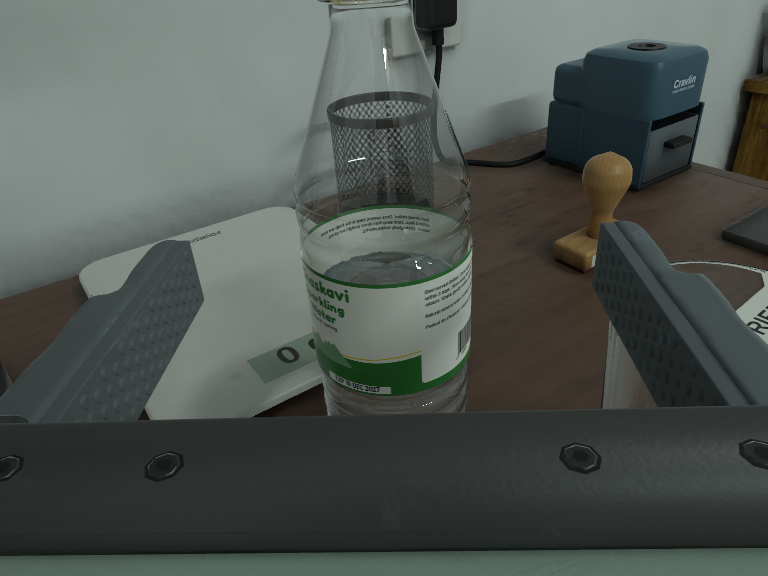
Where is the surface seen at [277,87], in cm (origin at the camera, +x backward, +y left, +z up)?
(-49.8, 9.1, 17.1)

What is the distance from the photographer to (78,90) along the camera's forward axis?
1.361 feet

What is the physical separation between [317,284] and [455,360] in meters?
0.061

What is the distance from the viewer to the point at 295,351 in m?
0.321

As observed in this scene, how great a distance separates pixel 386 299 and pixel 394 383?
3.7 cm

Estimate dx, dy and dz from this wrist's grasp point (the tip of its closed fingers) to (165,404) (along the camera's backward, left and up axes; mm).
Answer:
(-127, 111, -65)

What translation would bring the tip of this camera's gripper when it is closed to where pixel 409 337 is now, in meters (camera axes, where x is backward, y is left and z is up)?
(-0.043, -0.007, -0.025)

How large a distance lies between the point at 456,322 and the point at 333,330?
45mm

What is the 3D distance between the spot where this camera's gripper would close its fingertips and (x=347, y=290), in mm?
39

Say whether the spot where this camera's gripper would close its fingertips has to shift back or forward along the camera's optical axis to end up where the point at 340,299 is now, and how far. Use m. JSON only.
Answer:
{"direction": "forward", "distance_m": 0.039}

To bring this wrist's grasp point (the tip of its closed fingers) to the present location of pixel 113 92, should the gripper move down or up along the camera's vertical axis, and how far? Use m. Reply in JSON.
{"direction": "up", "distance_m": 0.136}

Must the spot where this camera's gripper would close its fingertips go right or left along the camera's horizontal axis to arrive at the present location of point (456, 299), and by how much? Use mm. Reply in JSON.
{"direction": "right", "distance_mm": 24}

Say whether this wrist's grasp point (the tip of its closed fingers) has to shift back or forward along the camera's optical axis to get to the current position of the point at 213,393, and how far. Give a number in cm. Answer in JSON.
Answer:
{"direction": "forward", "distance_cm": 13.2}

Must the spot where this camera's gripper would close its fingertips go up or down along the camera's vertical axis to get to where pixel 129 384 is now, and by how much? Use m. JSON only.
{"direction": "down", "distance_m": 0.028}

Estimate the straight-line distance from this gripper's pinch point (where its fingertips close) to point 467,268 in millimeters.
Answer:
56

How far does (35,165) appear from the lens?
0.418m

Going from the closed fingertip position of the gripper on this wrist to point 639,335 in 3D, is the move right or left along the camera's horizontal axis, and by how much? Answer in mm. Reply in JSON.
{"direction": "right", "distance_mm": 55}

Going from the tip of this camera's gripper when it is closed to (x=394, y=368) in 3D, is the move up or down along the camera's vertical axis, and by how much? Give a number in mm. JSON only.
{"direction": "down", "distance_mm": 36}

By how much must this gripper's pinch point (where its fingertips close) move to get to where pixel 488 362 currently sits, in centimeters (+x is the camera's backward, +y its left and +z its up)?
(-16.8, -5.7, -4.9)

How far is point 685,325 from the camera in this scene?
0.113 metres
